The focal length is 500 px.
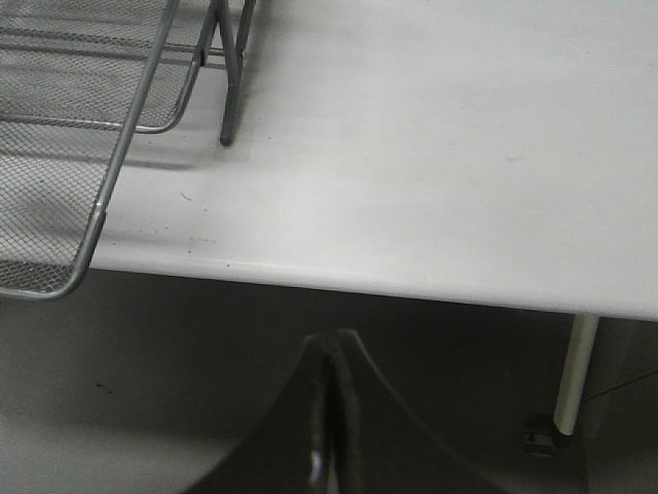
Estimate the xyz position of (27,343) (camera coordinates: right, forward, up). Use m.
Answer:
(-0.626, 1.072, -0.227)

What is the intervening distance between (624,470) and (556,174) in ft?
2.15

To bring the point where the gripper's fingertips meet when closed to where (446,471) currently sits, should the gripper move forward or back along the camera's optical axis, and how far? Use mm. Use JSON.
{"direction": "back", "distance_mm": 54}

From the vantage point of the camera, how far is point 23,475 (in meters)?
1.00

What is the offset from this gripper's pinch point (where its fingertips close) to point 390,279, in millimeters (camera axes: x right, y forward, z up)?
(44, 255, -1)

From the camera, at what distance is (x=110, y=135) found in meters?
0.43

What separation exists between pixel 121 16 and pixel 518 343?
31.34 inches

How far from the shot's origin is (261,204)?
399mm

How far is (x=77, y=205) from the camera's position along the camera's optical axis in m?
0.40

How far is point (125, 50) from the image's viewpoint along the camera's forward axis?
0.46 metres

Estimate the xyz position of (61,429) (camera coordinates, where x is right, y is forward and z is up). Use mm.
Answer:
(-533, 1030, -392)

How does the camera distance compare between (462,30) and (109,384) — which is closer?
(462,30)

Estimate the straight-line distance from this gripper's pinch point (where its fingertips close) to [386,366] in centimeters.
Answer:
92.3

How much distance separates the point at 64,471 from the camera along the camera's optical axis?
1002 mm

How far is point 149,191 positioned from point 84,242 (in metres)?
0.15

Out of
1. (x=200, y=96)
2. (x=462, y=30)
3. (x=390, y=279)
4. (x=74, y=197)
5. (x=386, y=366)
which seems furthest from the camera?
(x=386, y=366)

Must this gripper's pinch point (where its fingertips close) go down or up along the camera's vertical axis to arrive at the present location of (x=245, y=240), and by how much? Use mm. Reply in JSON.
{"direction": "up", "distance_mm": 28}

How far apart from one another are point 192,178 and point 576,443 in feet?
2.93

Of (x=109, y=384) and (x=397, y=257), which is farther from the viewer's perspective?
(x=109, y=384)

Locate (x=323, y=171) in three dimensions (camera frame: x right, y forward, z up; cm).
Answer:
(-0.2, 41.5, 5.2)

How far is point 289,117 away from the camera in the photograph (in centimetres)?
44.0

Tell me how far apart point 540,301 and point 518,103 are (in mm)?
184

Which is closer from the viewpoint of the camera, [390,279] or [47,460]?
[390,279]

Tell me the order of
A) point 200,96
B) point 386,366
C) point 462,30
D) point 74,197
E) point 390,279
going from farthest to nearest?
point 386,366, point 462,30, point 200,96, point 74,197, point 390,279

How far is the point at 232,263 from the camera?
0.38m

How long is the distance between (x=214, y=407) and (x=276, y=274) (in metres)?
0.77

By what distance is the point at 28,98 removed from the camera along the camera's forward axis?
0.44 m
